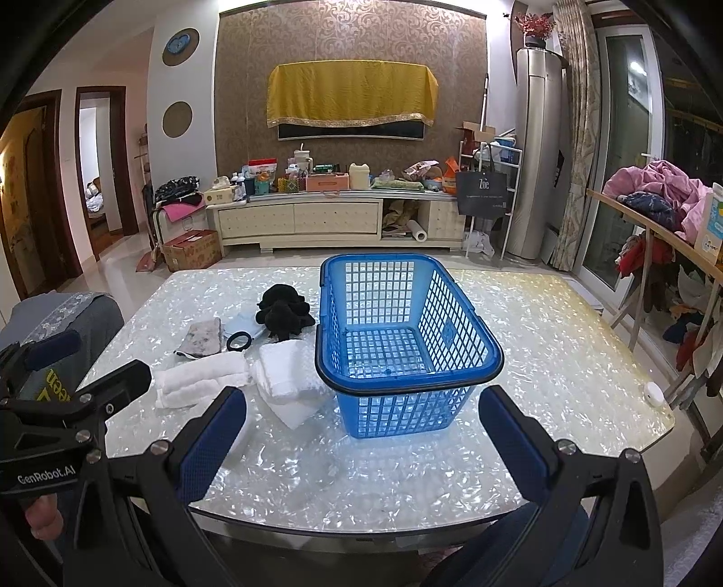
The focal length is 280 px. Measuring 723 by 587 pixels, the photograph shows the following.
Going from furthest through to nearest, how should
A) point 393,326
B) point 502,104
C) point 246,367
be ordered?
point 502,104 > point 393,326 > point 246,367

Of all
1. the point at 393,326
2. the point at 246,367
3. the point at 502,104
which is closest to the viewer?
the point at 246,367

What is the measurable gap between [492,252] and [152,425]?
212.3 cm

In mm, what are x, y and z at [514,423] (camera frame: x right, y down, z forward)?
(52, 39, 79)

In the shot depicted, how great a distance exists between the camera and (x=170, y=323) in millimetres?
487

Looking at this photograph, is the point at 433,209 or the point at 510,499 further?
the point at 433,209

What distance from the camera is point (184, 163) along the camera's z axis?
168.6 centimetres

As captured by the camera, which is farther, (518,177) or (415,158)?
(415,158)

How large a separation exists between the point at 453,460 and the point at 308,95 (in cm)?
207.6

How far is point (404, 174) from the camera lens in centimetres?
173.4

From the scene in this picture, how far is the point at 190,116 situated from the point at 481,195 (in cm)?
227.1

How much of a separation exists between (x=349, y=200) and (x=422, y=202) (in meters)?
0.564

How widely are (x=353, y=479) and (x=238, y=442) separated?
0.495 feet

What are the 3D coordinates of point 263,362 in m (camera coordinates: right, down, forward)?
(-0.142, 0.077, 0.371)

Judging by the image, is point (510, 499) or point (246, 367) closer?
point (510, 499)

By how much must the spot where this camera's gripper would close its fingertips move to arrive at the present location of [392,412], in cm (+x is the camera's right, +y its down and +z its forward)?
(2.9, 6.9, 14.0)

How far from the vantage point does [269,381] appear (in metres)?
0.341

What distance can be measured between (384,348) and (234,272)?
1.506ft

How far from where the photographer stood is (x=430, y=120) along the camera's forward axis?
1.598m

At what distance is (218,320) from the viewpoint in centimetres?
48.4

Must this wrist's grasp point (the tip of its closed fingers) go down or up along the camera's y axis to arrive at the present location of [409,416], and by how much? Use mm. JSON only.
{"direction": "down", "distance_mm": 78}

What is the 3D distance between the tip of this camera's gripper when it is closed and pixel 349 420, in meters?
0.180

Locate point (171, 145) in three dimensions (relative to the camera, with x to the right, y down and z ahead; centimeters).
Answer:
(-158.1, -135.0, 157.7)

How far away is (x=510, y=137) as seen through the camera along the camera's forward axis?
1.447m

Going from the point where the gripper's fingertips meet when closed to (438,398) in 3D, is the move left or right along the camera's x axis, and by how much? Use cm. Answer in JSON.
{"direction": "right", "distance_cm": 7.5}

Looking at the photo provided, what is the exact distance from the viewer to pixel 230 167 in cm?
178.2

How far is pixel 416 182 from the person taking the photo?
1.666m
